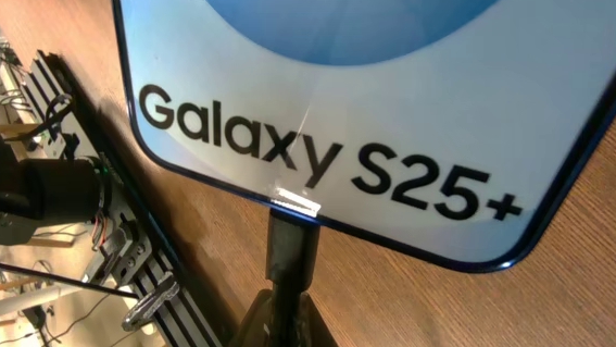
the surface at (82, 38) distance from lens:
391 mm.
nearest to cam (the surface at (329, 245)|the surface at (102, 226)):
The surface at (329, 245).
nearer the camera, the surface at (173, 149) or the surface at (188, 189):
The surface at (173, 149).
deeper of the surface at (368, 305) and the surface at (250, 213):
The surface at (250, 213).
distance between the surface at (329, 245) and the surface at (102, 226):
227 mm.
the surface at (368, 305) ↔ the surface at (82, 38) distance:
416 mm.
